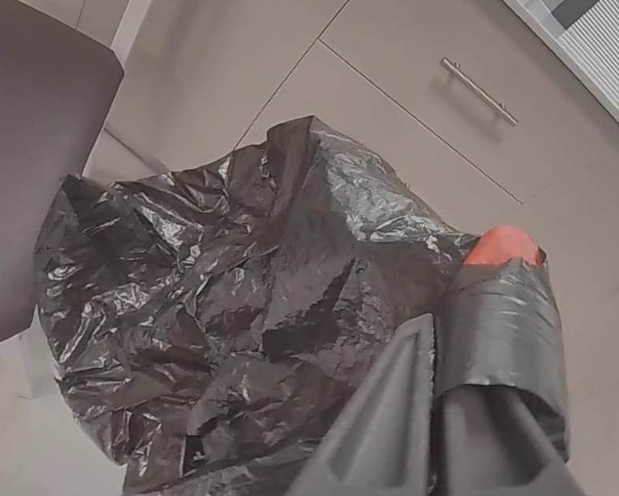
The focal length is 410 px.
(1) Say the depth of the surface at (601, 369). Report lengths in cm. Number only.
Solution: 102.3
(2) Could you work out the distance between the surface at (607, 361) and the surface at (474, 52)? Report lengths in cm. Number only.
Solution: 99.4
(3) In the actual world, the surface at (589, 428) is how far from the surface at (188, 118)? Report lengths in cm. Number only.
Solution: 135.7
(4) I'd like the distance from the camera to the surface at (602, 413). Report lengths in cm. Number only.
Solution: 105.0
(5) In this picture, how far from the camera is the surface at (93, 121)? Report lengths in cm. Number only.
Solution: 44.7
